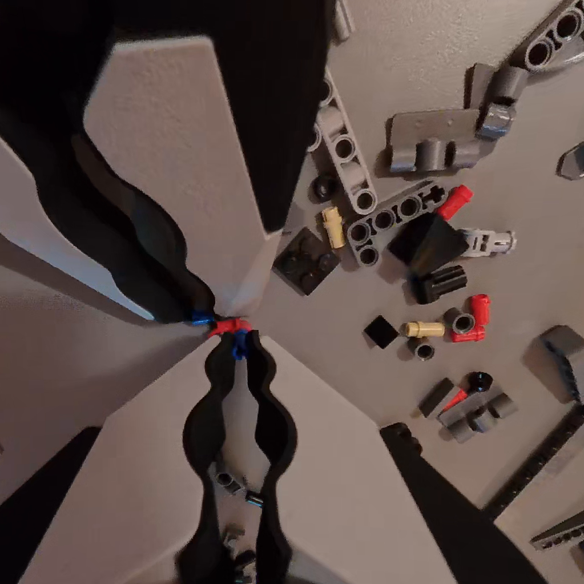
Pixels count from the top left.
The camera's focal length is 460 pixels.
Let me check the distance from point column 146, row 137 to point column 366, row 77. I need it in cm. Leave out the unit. 9.1
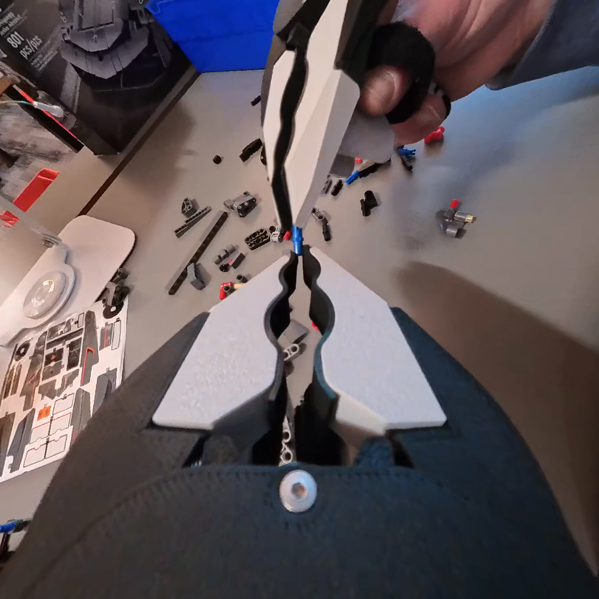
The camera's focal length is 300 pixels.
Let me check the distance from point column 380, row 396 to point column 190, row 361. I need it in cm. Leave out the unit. 4.8
